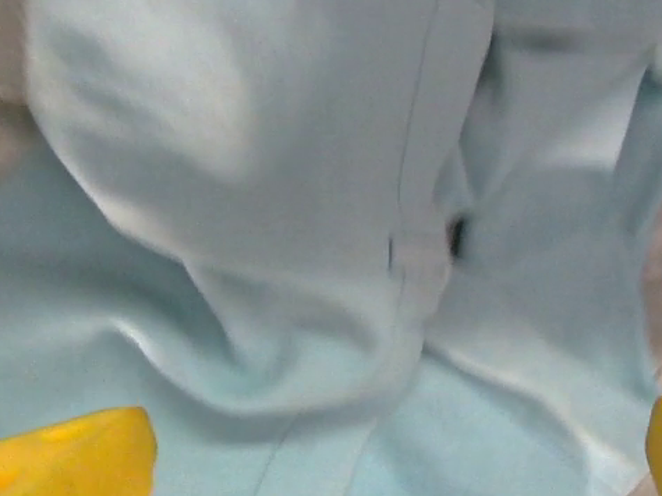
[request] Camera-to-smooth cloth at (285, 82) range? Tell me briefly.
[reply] Somewhere near 20.8cm.
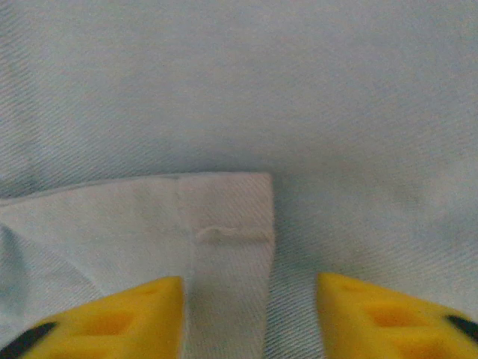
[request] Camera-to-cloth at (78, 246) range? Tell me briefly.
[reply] Somewhere near 10.7cm.
